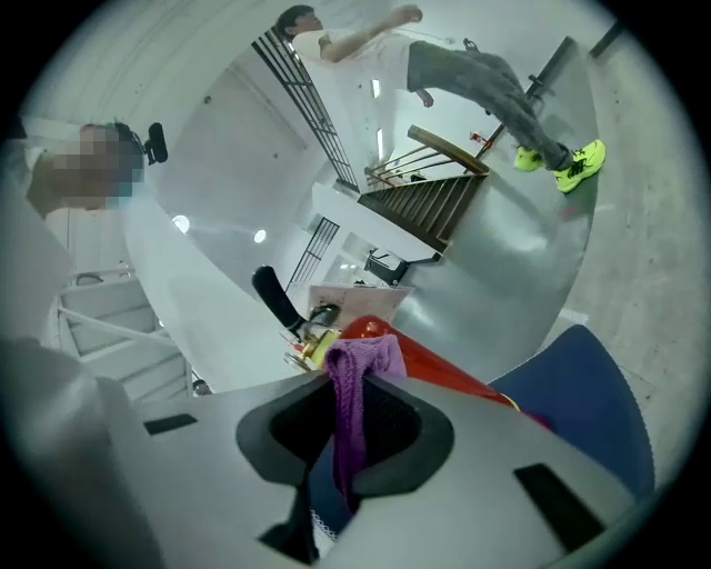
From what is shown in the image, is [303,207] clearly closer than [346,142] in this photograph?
No

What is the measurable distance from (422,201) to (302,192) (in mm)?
4943

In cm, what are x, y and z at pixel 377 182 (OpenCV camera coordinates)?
(63.7, -276.3, 401.0)

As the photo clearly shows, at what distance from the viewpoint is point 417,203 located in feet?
8.754

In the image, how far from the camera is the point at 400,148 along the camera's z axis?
343.6cm

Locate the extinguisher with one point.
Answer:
[444, 373]

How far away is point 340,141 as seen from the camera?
2.785 m

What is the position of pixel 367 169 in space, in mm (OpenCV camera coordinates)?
(341, -2847, 3575)

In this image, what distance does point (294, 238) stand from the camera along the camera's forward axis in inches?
239.86

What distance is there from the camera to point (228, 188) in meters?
3.582

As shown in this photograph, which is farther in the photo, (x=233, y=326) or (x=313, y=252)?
(x=313, y=252)

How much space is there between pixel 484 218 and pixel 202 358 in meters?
2.058

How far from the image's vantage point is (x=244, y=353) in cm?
38.7

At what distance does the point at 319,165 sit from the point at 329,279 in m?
4.267

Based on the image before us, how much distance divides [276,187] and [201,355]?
613.0 centimetres

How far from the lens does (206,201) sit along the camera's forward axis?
10.740ft

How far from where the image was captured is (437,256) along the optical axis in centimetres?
191.1
